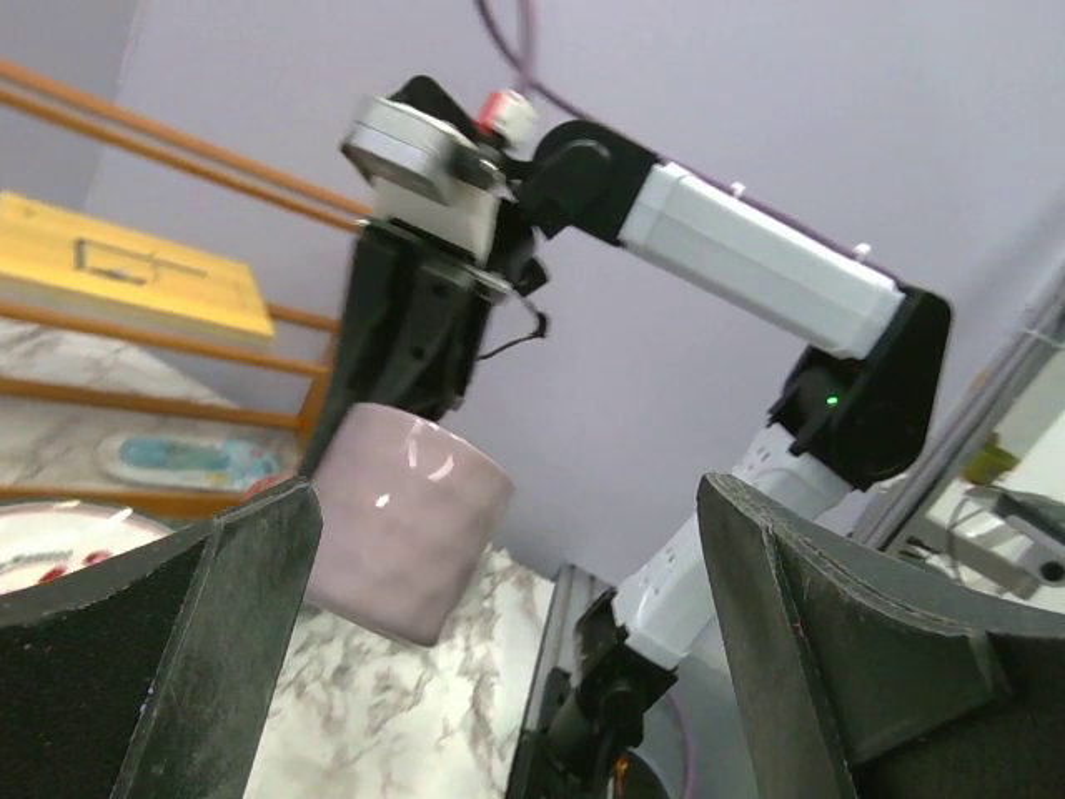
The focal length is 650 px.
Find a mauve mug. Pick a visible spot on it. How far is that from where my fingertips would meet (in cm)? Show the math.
Where the fingertips would meet: at (506, 489), depth ≈ 14.9 cm
Mauve mug: at (411, 498), depth ≈ 26.9 cm
Forward = object depth - fingertip depth = 26.9 - 14.9 = 12.0 cm
Right of the fingertips ≈ -4.5 cm
Down from the fingertips ≈ 1.9 cm
Total distance = √(forward² + right² + down²) = √(12.0² + (-4.5)² + 1.9²) = 13.0 cm
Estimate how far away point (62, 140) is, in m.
0.74
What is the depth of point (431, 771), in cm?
48.5
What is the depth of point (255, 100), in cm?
75.3
